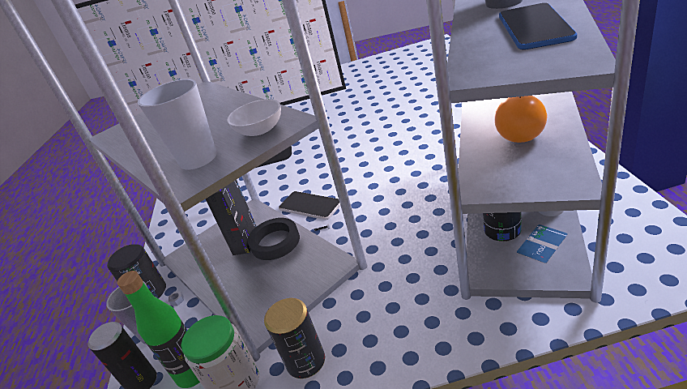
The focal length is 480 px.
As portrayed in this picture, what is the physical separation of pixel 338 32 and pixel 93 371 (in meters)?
1.727

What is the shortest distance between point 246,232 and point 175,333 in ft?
1.046

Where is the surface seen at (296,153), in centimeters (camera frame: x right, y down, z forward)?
(-13.1, -11.5, 135.0)

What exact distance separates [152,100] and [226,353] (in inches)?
14.97

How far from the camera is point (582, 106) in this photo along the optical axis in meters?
2.528

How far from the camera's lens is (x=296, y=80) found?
129.2 cm

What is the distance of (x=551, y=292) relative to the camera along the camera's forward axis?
771 millimetres

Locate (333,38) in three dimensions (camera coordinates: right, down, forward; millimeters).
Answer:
(-26, -404, 1242)

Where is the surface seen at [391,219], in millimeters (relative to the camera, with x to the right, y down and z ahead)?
(103, 53, 1026)

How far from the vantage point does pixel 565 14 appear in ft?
2.350

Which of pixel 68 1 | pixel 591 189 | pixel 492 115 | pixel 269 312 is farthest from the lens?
pixel 492 115

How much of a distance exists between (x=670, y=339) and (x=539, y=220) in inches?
34.16

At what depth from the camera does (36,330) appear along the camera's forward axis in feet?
6.781

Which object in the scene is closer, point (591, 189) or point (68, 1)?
point (68, 1)

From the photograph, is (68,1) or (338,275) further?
(338,275)

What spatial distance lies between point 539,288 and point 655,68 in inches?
48.08

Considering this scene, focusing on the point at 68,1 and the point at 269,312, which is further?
the point at 269,312

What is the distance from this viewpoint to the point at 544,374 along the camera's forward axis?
4.624 ft

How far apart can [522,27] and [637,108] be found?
1264mm

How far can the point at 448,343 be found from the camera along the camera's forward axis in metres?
0.752

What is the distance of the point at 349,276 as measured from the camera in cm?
91.4

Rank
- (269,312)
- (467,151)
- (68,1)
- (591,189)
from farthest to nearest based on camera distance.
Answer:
(467,151) > (269,312) > (591,189) > (68,1)

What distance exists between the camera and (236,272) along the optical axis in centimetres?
97.8
